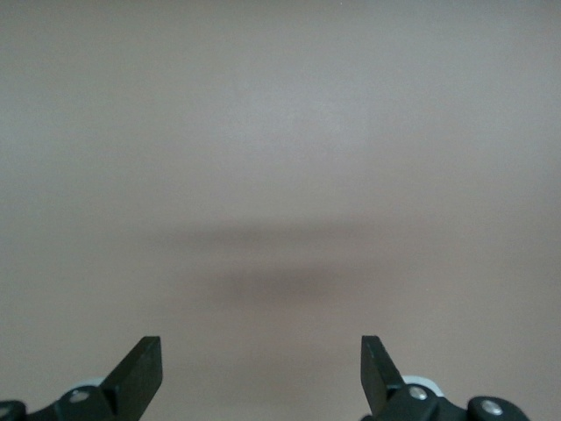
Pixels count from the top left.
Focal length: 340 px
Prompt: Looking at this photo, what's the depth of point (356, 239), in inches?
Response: Approx. 20.7 in

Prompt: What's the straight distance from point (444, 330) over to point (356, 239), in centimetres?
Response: Approx. 21.1 cm

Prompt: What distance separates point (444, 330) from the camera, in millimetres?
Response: Approx. 547 mm

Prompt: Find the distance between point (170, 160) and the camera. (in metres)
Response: Approx. 0.505 m

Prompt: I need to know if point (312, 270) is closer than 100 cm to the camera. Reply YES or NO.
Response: YES

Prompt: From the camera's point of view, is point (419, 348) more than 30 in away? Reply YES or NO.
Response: NO

